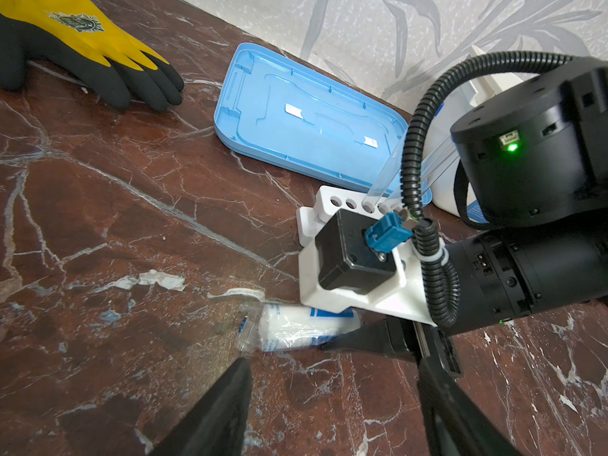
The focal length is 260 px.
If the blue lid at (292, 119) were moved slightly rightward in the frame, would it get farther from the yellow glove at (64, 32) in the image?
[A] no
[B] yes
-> B
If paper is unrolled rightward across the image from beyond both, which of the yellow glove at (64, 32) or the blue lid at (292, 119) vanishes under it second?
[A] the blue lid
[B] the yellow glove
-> A
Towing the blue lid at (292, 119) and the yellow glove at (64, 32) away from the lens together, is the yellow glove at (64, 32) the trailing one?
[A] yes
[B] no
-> A
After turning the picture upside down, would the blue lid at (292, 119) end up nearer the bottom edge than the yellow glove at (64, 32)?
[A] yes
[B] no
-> B
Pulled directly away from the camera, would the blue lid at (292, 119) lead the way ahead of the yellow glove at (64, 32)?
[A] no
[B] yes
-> B
